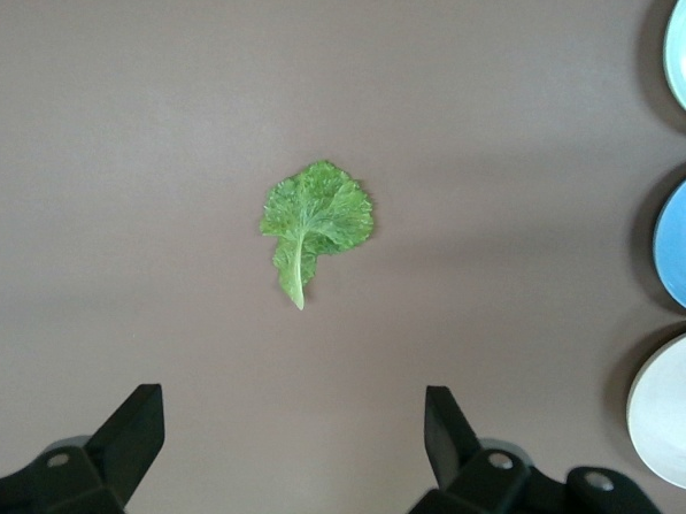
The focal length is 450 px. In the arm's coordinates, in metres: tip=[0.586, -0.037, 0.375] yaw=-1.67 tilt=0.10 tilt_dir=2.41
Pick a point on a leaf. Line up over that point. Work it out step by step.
Leaf: at (320, 208)
Where the gripper would land: (332, 241)
Gap right in the image ≈ -0.013 m
Gap up in the image ≈ 0.041 m
Image right, in the arm's axes = (cos(yaw), sin(yaw)) = (cos(-1.67), sin(-1.67)) = (-0.099, -0.995)
Image up, in the arm's axes = (-sin(yaw), cos(yaw)) = (0.995, -0.099)
Move = gap right · image right + gap up · image up = -0.013 · (-0.099, -0.995) + 0.041 · (0.995, -0.099) = (0.042, 0.009) m
Target = tip + move = (0.586, -0.037) + (0.042, 0.009) = (0.628, -0.028) m
Distance to move = √(0.042² + 0.009²) = 0.043 m
Lined up before the move (within 0.02 m)? 0.043 ≥ 0.02, so no
